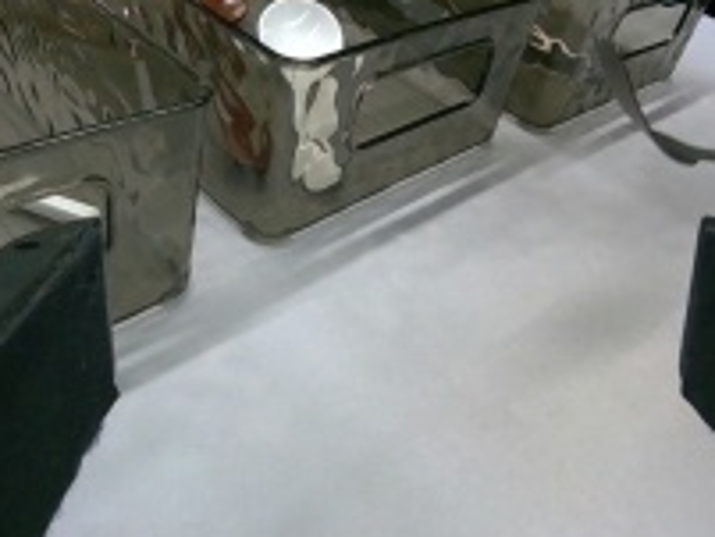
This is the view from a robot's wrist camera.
Question: Where along the depth axis is the spot at (275,485), counting from the camera (centimeters)?
Answer: 21.3

Question: Give me the depth of the spot at (563,307). (in centimeters)
Answer: 29.2

Question: What's the camera depth reading for the spot at (197,133) (centimeters)?
Answer: 21.5

Question: Give me the range from the camera to the spot at (293,147). (in centimeters)
Answer: 25.7

Question: Say which is more distant from the camera: the spot at (631,332) or the spot at (631,76).
Answer: spot at (631,76)

Question: Is distance camera to the spot at (16,97) smaller than 20 cm?
Answer: no

